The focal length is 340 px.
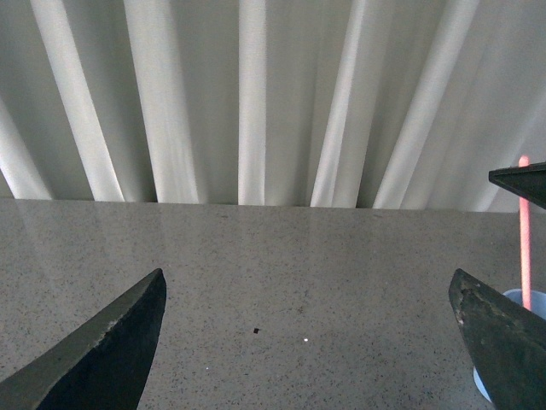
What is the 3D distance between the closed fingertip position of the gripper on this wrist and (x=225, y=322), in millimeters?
344

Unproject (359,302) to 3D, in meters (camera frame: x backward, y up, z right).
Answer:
(-0.451, -0.123, 0.115)

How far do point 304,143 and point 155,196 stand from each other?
32.3 centimetres

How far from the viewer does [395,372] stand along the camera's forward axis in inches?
14.44

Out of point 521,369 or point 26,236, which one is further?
point 26,236

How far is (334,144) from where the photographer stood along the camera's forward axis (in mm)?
569

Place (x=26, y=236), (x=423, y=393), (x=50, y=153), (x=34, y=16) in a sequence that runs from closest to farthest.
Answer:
1. (x=423, y=393)
2. (x=34, y=16)
3. (x=26, y=236)
4. (x=50, y=153)

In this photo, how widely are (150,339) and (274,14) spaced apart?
0.485 metres

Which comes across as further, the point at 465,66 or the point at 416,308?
the point at 465,66

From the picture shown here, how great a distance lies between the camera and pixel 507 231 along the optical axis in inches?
23.93

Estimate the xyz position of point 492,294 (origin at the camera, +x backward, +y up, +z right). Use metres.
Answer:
(-0.086, -0.021, 0.056)

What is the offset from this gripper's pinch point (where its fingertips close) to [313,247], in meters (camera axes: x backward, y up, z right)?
(-0.450, -0.039, 0.057)

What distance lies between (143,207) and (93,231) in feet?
0.324

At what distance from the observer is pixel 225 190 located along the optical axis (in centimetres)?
66.7

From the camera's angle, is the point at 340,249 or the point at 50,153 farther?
the point at 50,153

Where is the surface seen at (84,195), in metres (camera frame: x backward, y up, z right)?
(-0.684, 0.030, -0.382)

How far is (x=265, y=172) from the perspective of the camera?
24.13 inches

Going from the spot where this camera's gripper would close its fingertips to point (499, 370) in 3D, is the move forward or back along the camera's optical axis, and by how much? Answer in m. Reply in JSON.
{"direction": "back", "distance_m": 0.021}

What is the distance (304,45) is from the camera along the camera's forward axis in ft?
1.660

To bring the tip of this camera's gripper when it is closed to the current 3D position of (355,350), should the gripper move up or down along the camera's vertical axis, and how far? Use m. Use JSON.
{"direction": "down", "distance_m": 0.140}

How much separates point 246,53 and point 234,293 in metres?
0.340

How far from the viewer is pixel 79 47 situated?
483 mm

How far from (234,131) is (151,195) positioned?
0.224 metres

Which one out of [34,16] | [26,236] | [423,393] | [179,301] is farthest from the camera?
[26,236]

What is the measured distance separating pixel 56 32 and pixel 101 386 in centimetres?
56.4

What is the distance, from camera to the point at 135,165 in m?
0.629

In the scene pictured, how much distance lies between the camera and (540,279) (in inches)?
19.69
